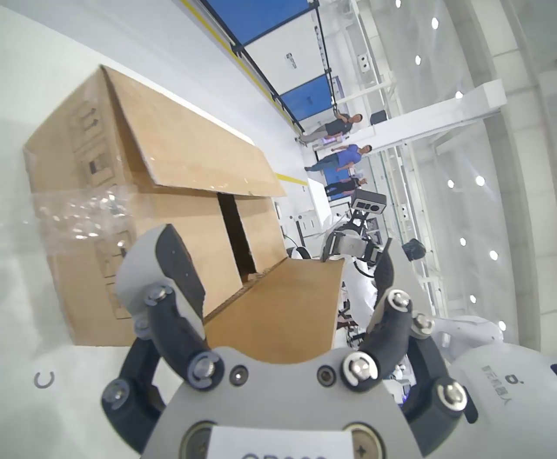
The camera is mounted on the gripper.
<question>What's farther from the viewpoint: point column 431, row 84 or point column 78, row 252?</question>
<answer>point column 431, row 84</answer>
<question>What's farther from the viewpoint: point column 299, row 182 or point column 390, row 156?</question>
<answer>point column 390, row 156</answer>
<question>What's farther from the viewpoint: point column 130, row 97 or point column 286, row 162?</question>
<answer>point column 286, row 162</answer>
<question>What's the camera's distance to point column 232, row 42?</question>
<answer>2.49 meters</answer>
<question>Measure how far point column 286, row 162 and point column 431, row 84 are from each other.</question>
<answer>4.09 meters</answer>
<question>How far apart are point column 130, row 97 and point column 390, row 156 in real space, point to point?</question>
<answer>7.29 meters</answer>
